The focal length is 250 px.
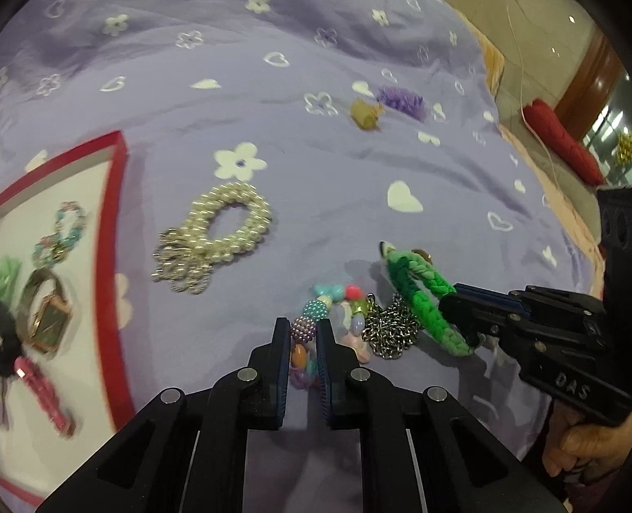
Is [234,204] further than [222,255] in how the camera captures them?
Yes

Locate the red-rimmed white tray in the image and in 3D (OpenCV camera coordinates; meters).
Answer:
(112, 247), at (-0.132, -0.007, 0.126)

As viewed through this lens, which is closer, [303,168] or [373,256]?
[373,256]

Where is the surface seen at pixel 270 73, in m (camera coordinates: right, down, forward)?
(-0.058, -0.255, 0.279)

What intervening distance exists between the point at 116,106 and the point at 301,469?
1.242 ft

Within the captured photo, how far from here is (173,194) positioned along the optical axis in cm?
16.4

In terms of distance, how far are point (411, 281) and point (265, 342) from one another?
0.093m

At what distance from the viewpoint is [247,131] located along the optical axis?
211mm

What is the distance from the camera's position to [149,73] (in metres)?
0.215

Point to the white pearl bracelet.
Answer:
(219,230)

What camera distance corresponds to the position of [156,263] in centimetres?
13.6

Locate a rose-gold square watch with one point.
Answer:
(43,320)

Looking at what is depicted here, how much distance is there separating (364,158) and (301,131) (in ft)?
0.221

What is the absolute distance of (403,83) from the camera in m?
0.420

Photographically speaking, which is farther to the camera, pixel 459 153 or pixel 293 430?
pixel 459 153

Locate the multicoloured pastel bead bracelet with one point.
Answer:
[334,316]

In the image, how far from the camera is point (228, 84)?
24.2 cm

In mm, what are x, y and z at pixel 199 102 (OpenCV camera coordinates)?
(-123, -169, 216)

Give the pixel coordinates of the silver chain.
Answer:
[389,333]

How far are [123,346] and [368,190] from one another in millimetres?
215

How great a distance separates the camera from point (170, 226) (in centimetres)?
15.1

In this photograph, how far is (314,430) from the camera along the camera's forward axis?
106 millimetres
